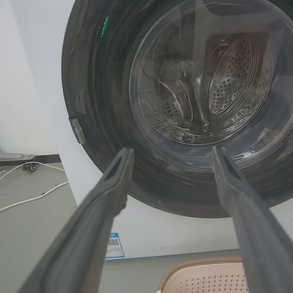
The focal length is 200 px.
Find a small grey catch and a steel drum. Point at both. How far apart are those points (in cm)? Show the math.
Small grey catch: at (77, 130), depth ~ 32.7 cm
Steel drum: at (218, 81), depth ~ 39.4 cm
Difference across the image ~ 26.6 cm
Depth difference = 39.4 - 32.7 = 6.7 cm
Total distance = sqrt(difference across the image**2 + depth difference**2) = sqrt(26.6**2 + 6.7**2) = 27.4 cm
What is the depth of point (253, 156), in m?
0.409
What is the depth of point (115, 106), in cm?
33.5
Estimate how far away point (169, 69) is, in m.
0.364
